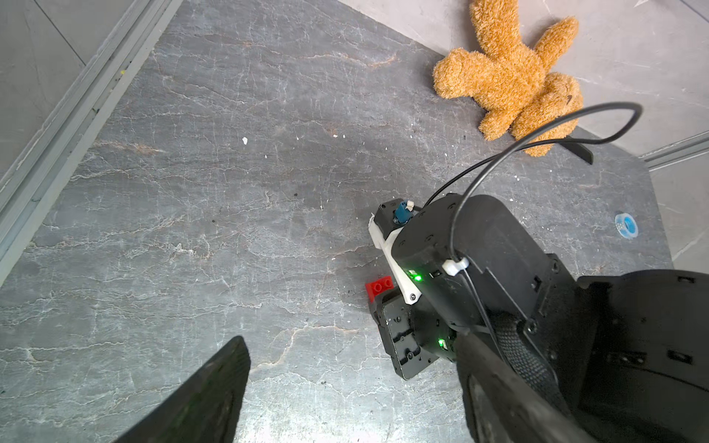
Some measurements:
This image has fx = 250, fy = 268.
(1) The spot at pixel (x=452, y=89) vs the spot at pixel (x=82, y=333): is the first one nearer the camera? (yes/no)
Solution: no
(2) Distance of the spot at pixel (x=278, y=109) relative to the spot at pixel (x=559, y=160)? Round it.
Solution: 23 inches
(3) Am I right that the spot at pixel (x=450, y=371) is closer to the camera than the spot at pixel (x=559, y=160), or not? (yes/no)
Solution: yes
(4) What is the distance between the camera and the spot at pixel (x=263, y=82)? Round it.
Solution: 15 inches
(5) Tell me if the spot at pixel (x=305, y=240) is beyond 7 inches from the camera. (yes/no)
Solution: yes
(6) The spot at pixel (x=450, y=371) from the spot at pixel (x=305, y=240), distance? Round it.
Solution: 10 inches
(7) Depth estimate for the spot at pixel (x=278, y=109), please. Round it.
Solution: 14 inches
